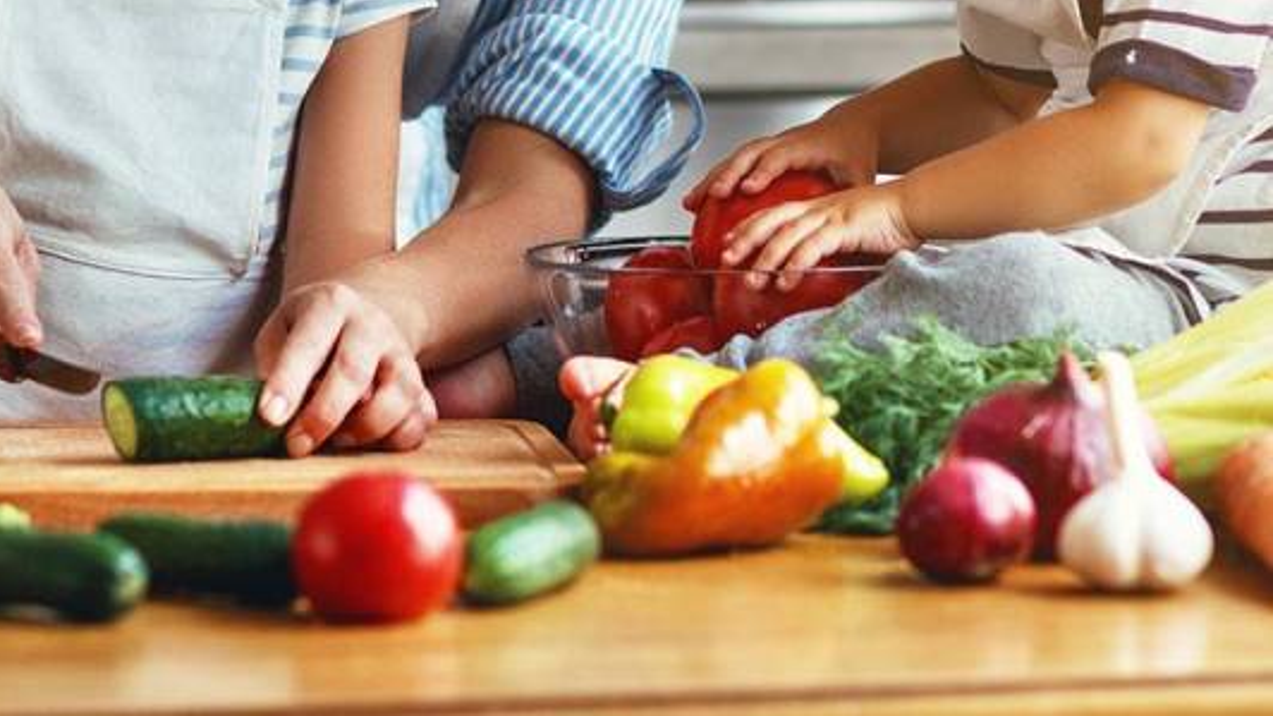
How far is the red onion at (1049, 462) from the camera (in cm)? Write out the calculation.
Edges: (951, 435), (1055, 556)
Physical span ~ 6.2 cm
Span in the image = sqrt((1055 - 951)**2 + (556 - 435)**2) = 160 px
Focal length ~ 4220 px
Distance = focal length * physical span / span in the image = 4220 * 6.2 / 160 = 163.5 cm
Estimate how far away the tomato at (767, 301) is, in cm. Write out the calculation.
Edges: (703, 316), (878, 261)
Physical span ~ 8.2 cm
Span in the image = sqrt((878 - 703)**2 + (316 - 261)**2) = 183 px
Distance = focal length * physical span / span in the image = 4220 * 8.2 / 183 = 189.1 cm
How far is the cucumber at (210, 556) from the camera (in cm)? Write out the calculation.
Edges: (99, 528), (291, 539)
Physical span ~ 7.2 cm
Span in the image = sqrt((291 - 99)**2 + (539 - 528)**2) = 192 px
Distance = focal length * physical span / span in the image = 4220 * 7.2 / 192 = 158.2 cm
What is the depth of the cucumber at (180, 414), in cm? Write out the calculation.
Edges: (108, 437), (281, 431)
Physical span ~ 7.5 cm
Span in the image = sqrt((281 - 108)**2 + (437 - 431)**2) = 173 px
Distance = focal length * physical span / span in the image = 4220 * 7.5 / 173 = 182.9 cm
